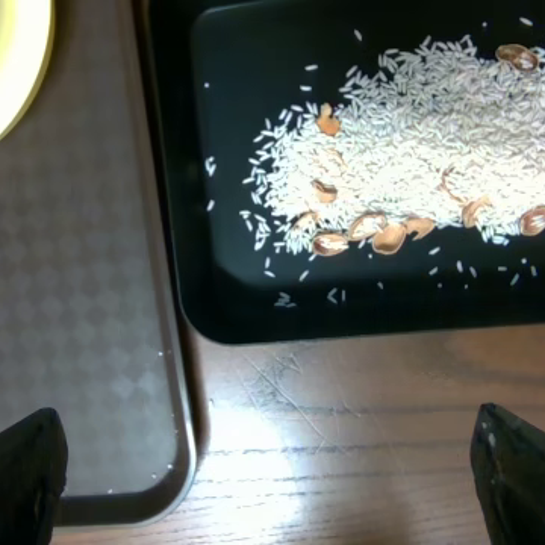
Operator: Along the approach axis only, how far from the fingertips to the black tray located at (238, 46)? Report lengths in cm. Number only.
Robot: 22.0
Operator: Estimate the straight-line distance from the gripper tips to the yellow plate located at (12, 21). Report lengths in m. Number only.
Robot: 0.283
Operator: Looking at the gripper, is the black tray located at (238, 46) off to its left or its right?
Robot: left
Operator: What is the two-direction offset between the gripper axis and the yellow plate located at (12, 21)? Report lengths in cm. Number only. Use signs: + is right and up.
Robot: (-13.9, 8.4)
